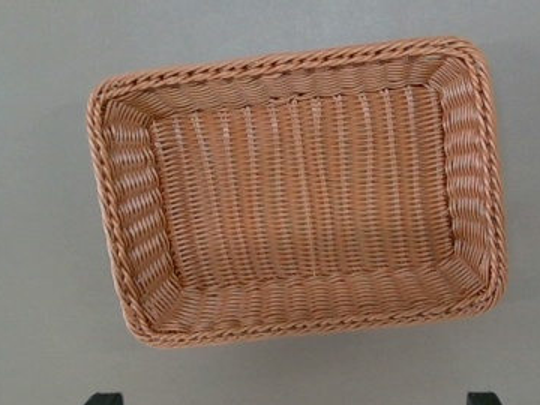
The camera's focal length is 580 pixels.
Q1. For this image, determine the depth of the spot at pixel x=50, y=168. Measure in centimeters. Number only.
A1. 58.4

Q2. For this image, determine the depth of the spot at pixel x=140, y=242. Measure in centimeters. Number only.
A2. 54.8

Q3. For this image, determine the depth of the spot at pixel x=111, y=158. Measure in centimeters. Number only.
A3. 52.1

